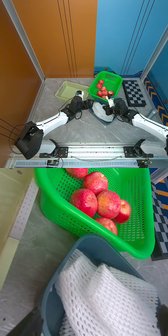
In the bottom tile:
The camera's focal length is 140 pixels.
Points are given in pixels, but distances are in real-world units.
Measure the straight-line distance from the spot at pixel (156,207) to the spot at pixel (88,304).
about 46 cm

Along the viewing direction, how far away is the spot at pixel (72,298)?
about 19 cm

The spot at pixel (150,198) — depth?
about 34 cm

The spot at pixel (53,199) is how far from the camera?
about 18 cm

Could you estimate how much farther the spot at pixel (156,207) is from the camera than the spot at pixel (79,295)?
about 30 cm

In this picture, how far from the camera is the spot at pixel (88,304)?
about 19 cm

